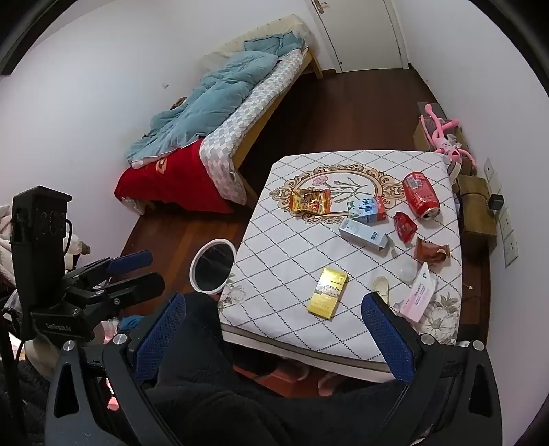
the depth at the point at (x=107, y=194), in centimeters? 159.4cm
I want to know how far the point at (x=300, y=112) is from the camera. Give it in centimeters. 170.8cm
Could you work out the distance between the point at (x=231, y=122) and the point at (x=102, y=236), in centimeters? 167.8cm
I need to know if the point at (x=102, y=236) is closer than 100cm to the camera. no
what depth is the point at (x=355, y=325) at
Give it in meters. 0.366m
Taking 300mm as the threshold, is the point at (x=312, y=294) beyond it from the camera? yes
